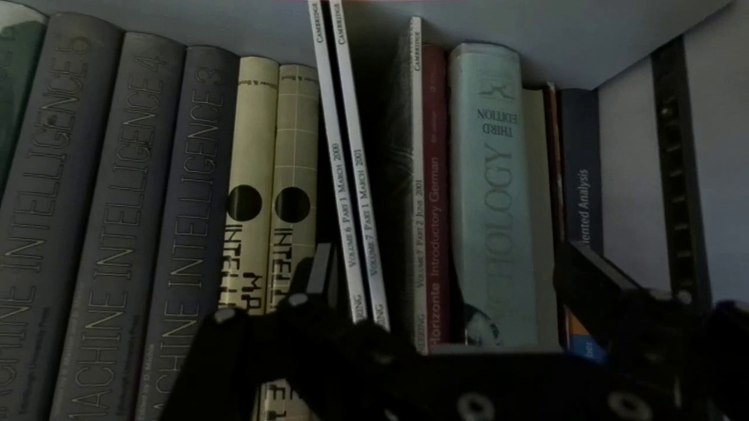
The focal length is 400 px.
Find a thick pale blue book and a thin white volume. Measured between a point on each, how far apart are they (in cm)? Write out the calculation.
Thick pale blue book: at (488, 175), depth ≈ 21.7 cm
Thin white volume: at (417, 146), depth ≈ 20.2 cm
Offset in the image plane ≈ 4.3 cm
Depth offset = 21.7 - 20.2 = 1.5 cm
Total distance = √(offset in the image plane² + depth offset²) = √(4.3² + 1.5²) = 4.6 cm
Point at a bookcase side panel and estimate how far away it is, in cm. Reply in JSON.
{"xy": [631, 175], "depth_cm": 23.9}
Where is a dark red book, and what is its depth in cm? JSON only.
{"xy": [433, 175], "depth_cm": 22.5}
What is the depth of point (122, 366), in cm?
22.4
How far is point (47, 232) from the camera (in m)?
0.223
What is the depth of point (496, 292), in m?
0.207
